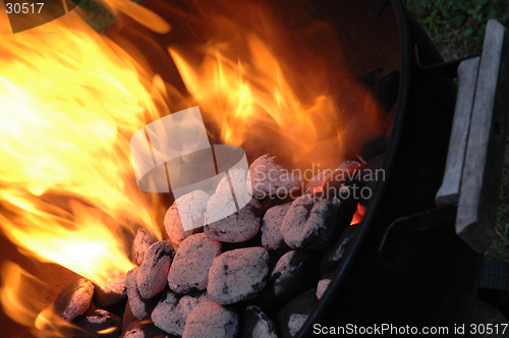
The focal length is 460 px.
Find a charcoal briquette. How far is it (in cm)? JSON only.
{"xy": [238, 275], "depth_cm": 32.9}
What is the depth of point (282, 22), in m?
0.43
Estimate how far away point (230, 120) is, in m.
0.48
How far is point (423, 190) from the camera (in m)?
0.26
